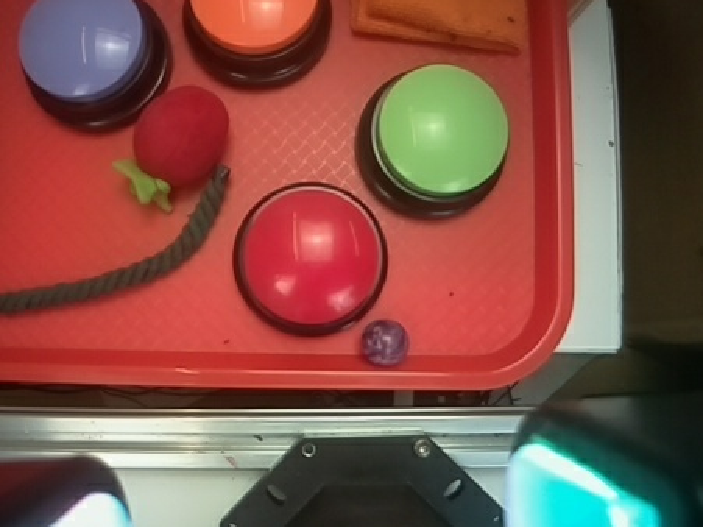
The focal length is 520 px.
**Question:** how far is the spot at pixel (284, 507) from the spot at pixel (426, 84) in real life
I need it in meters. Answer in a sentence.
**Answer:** The actual distance between the spot at pixel (426, 84) and the spot at pixel (284, 507) is close to 0.232 metres.

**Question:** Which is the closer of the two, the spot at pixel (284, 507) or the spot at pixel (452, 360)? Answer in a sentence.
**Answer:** Weighing the spot at pixel (284, 507) against the spot at pixel (452, 360) for camera distance, the nearer is the spot at pixel (284, 507).

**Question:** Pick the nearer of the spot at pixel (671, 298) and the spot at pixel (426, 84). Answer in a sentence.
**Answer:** Between the spot at pixel (671, 298) and the spot at pixel (426, 84), the one closer to the camera is the spot at pixel (426, 84).

